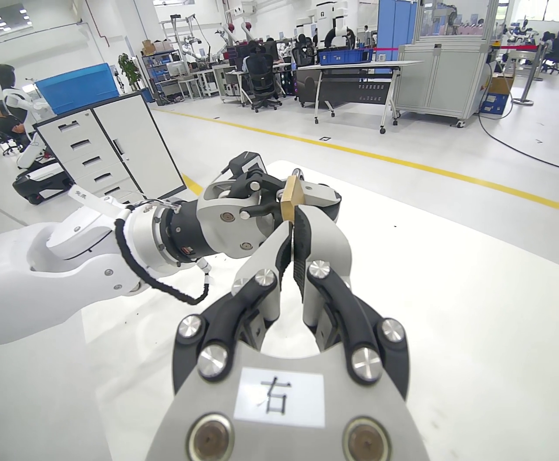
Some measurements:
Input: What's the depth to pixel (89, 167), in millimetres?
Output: 1485 mm.
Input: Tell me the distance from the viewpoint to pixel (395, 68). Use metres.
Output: 2.204 m.
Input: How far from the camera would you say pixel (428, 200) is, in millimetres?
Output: 1443 mm.
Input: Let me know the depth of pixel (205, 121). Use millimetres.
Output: 4069 mm.
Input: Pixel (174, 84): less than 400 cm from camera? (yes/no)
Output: No.
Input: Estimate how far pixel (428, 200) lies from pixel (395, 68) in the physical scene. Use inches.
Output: 66.8 in.
